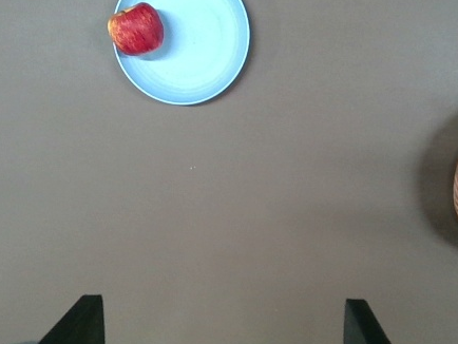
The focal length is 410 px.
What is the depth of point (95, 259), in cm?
68.1
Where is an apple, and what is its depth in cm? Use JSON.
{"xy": [135, 26], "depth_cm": 54.3}
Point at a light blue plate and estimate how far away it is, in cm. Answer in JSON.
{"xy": [201, 57], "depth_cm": 60.7}
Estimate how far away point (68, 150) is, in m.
0.65
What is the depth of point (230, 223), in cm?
66.3
